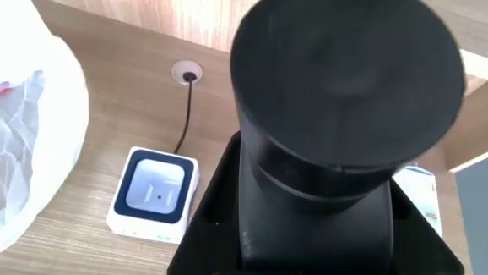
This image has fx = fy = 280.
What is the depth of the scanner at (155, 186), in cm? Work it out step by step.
Physical size ≈ 12.1 cm
Edges: (142, 238), (165, 152)
Size in the image = √((165 - 142)² + (238 - 152)²) = 89 px
Distance = focal length × physical size / size in the image = 280 × 12.1 / 89 = 38.1 cm
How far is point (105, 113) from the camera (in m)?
0.462
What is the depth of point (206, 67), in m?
0.552
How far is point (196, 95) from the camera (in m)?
0.523
